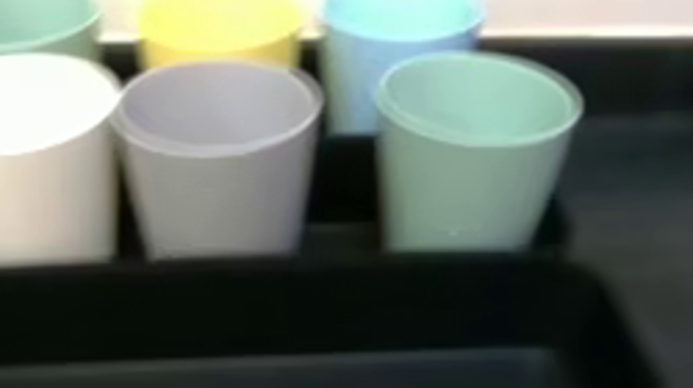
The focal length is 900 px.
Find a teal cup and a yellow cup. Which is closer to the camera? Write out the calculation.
Teal cup: at (478, 112), depth ≈ 36.5 cm
Yellow cup: at (212, 20), depth ≈ 42.5 cm
Comparison: 36.5 < 42.5
Closer: teal cup
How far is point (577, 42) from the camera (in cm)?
47.3
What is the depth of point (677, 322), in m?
0.366
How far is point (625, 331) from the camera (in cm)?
30.1
